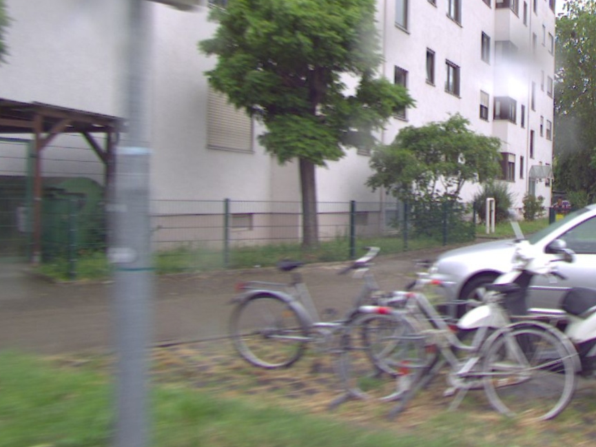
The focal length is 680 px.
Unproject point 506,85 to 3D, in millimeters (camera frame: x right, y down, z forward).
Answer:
(10401, -6672, 32952)

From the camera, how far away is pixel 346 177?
18.5m

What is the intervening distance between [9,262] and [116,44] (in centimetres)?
433

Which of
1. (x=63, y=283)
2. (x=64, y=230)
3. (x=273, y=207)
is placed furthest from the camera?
(x=273, y=207)

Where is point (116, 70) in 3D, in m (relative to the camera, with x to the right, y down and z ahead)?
(-3.37, -2.83, 13.99)

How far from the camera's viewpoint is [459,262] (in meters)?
7.08

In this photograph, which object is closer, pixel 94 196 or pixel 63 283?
pixel 63 283

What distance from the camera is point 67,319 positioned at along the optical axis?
7.45 m

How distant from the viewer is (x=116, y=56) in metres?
14.0

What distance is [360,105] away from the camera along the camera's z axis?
12.3 meters

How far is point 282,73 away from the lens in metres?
12.4

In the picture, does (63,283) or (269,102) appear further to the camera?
(269,102)

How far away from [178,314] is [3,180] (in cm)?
675

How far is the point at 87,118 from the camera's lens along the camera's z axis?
12256 millimetres

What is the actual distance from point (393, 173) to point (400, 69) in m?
5.17

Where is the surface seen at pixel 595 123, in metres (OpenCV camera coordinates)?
(30.44, -9.87, 65.81)

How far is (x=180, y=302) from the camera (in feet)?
27.1

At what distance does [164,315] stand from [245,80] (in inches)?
205

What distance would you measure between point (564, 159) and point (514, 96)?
38.1m

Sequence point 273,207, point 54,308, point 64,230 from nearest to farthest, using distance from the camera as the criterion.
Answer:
point 54,308 < point 64,230 < point 273,207

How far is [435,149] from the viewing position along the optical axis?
763 inches

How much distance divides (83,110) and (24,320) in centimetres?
560

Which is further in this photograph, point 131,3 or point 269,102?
point 269,102
